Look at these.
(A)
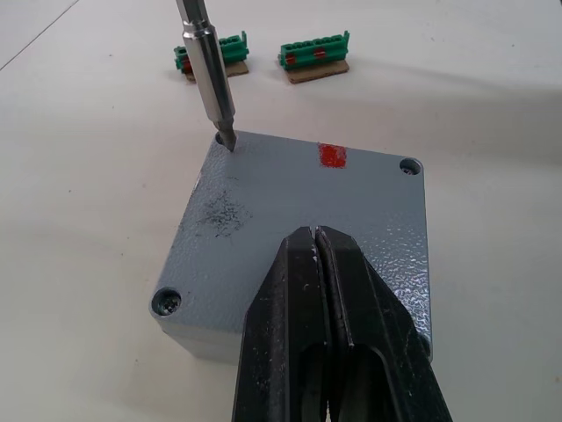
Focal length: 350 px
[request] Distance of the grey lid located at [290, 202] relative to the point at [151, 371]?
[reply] About 3.3 inches.
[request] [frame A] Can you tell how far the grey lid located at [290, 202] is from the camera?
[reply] About 4.3 inches.
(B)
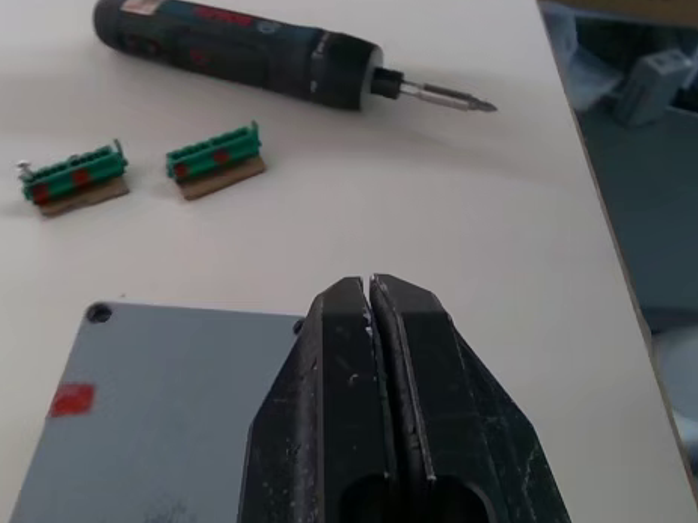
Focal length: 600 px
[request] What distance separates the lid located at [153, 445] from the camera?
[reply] About 5.8 inches.
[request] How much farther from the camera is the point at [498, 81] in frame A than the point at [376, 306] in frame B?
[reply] 5.6 inches.
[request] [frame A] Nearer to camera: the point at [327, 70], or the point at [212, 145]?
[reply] The point at [212, 145].
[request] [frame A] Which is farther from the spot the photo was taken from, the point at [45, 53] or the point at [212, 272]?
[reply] The point at [45, 53].
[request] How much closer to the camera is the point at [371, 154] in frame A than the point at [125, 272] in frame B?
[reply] 4.9 inches.
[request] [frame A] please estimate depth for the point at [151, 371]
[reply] About 5.1 inches.
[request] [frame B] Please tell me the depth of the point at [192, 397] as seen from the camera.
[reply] About 6.2 inches.
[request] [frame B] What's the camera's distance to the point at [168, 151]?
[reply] About 11.5 inches.
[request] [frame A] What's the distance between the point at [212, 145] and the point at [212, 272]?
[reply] About 1.8 inches.
